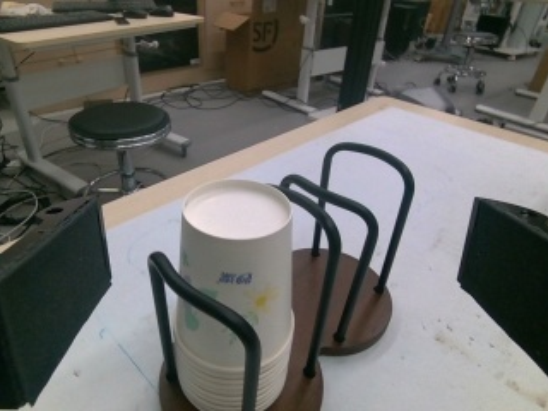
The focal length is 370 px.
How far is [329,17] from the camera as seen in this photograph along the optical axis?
245.5 cm

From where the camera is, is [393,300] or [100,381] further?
[393,300]

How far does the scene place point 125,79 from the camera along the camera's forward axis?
1.764 metres

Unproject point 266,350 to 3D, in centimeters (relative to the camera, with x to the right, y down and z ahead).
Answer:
(-0.4, 7.6, 19.4)

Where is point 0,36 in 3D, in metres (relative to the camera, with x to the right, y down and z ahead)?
(-0.815, -0.504, 1.049)

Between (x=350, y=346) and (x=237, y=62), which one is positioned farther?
(x=237, y=62)

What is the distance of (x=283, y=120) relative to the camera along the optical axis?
89.42 inches

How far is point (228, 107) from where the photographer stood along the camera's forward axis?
7.914 ft

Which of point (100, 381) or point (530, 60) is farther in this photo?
point (530, 60)

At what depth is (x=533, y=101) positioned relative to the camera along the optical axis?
113.65 inches

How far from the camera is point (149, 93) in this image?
2.511 meters

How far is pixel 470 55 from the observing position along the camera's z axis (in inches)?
133.16

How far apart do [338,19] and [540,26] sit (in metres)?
3.373

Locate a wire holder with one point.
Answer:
(315, 257)

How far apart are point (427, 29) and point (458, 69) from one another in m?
0.978

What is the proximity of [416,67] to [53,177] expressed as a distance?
10.486 feet

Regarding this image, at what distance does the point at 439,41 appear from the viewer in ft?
12.440

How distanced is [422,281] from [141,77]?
2499 millimetres
